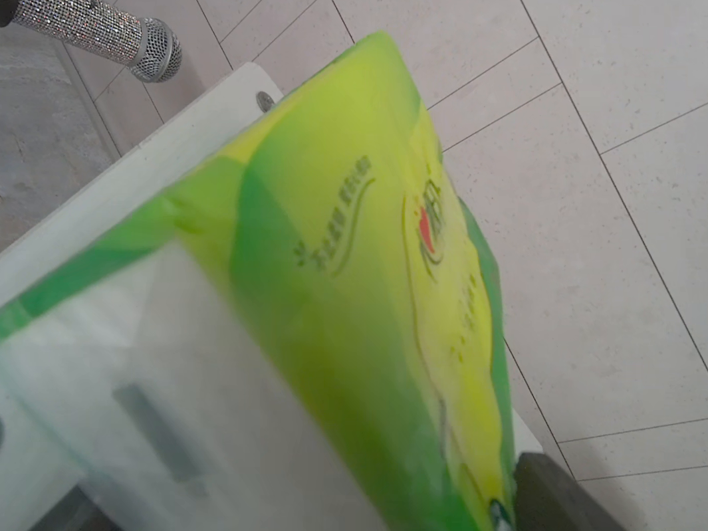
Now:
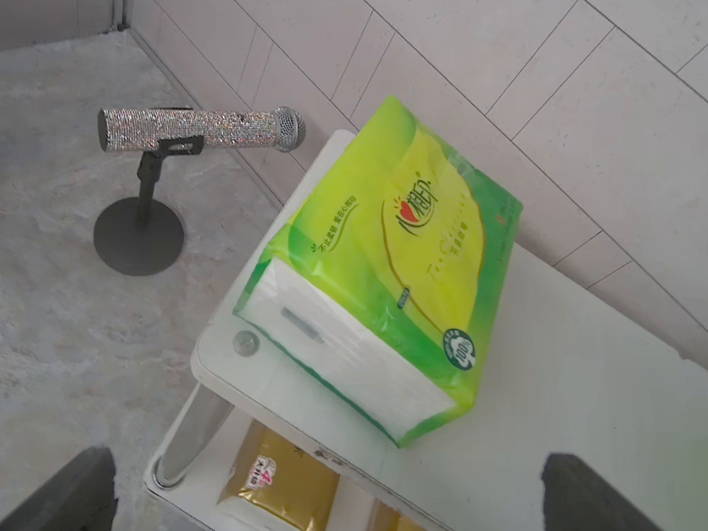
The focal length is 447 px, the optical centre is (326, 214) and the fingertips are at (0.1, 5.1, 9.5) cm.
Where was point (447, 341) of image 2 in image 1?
out of view
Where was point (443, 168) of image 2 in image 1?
[442, 173]
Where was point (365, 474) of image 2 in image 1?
out of view
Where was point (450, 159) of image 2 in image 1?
[442, 164]
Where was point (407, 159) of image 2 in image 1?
[418, 134]
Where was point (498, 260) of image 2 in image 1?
[500, 352]
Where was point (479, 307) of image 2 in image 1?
[506, 444]
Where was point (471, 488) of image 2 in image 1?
out of view
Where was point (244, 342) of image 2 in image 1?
out of view
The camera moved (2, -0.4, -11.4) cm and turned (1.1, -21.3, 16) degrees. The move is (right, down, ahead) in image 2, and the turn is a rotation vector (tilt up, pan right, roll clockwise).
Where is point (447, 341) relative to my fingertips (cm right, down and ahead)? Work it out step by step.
Match in image 1: out of view, so can't triangulate
Estimated depth: about 17.4 cm
Right of the camera: about 4.7 cm
Down from the camera: about 4.6 cm
Offset = (right, down, depth) - fingertips = (4.7, 4.6, 17.4) - (0.1, 5.1, 9.5) = (4.6, -0.5, 7.9) cm
If I closed now, would that point be between the fingertips? no
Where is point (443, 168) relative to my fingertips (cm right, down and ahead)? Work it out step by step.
Match in image 1: (442, 173)
Lens distortion: small
With the camera's turn undone = (442, 173) rotated by (-1.1, 21.3, -16) degrees = (626, 113)
Disparity in x = 626 - 443 = 183 px
Pixels from centre = 626 - 326 = 300 px
Depth = (focal length * move right - pixels from centre * move ahead) / disparity = (447 * 2 - 300 * (-11.4)) / 183 = (894 - (-3420)) / 183 = 4314 / 183 = 23.6 cm
Right of the camera = (x - centre x) * depth / focal length = (443 - 326) * 23.6 / 447 = 6.2 cm
Down from the camera = (y - centre y) * depth / focal length = (168 - 214) * 23.6 / 447 = -2.4 cm
Offset = (right, down, depth) - fingertips = (6.2, -2.4, 23.6) - (0.1, 5.1, 9.5) = (6.1, -7.5, 14.1) cm
If I closed now, would that point be between the fingertips? no
